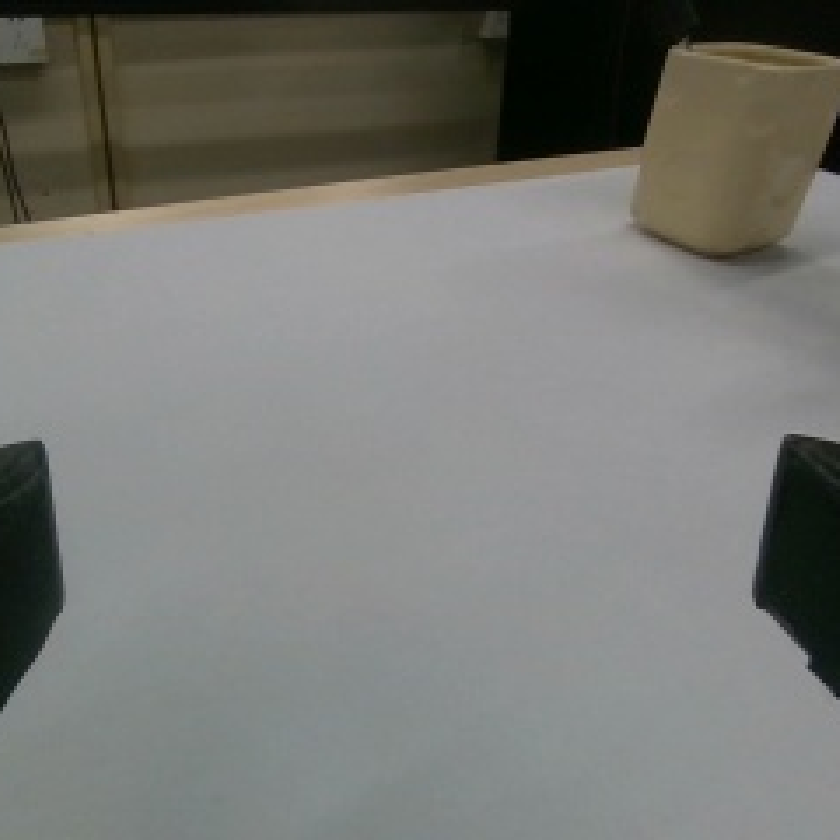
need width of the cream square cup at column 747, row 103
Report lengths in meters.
I'd estimate 0.099 meters.
